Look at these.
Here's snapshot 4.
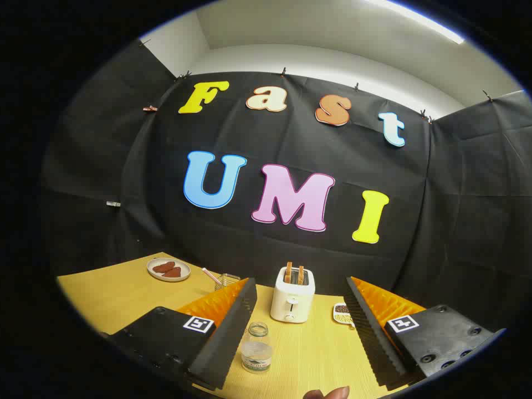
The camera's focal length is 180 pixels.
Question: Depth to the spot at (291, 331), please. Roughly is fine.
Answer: approx. 38 centimetres

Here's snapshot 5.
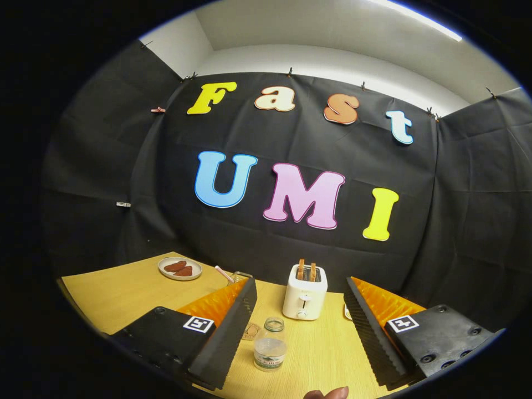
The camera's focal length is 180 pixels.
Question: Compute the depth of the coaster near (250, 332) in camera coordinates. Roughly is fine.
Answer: approx. 35 centimetres

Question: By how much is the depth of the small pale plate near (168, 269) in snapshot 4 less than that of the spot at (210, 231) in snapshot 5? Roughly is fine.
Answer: 23 centimetres

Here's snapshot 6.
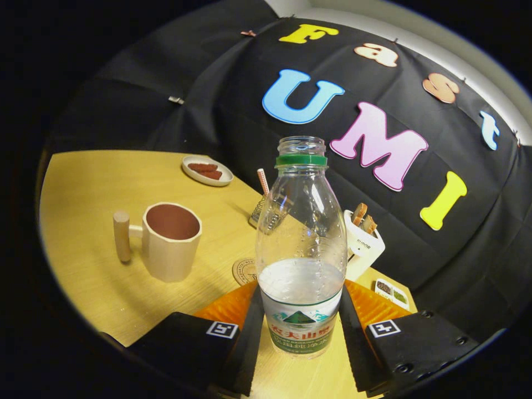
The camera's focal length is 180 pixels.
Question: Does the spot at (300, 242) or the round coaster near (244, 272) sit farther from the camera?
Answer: the round coaster near (244, 272)

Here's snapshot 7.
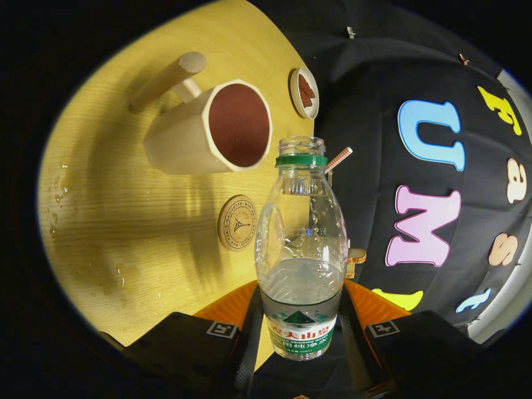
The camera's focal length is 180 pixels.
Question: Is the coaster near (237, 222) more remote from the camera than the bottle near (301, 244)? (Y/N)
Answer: Y

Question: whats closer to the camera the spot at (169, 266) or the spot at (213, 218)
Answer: the spot at (169, 266)

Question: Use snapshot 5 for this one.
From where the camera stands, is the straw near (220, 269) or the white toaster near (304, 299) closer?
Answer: the white toaster

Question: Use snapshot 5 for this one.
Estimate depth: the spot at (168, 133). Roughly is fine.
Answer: approx. 102 centimetres

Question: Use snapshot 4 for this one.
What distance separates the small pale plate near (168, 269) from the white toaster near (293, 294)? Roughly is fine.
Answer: approx. 56 centimetres

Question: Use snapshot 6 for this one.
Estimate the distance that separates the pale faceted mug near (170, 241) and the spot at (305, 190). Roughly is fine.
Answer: approx. 16 centimetres

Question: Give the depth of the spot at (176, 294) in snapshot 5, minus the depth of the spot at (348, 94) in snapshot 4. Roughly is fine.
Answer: -34 centimetres

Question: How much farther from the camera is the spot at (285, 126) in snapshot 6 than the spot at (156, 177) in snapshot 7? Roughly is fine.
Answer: 55 centimetres

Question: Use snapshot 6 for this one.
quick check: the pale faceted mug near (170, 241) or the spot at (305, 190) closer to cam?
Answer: the spot at (305, 190)

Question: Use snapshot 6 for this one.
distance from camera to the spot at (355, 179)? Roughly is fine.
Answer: approx. 63 centimetres

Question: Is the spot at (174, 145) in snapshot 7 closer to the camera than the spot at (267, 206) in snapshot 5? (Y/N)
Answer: Y

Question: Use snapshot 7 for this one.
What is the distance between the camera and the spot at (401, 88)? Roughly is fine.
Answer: approx. 46 centimetres

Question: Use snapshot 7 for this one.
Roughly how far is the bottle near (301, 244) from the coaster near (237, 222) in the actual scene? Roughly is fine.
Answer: approx. 19 centimetres

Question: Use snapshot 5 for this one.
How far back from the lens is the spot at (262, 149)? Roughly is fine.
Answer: approx. 88 centimetres

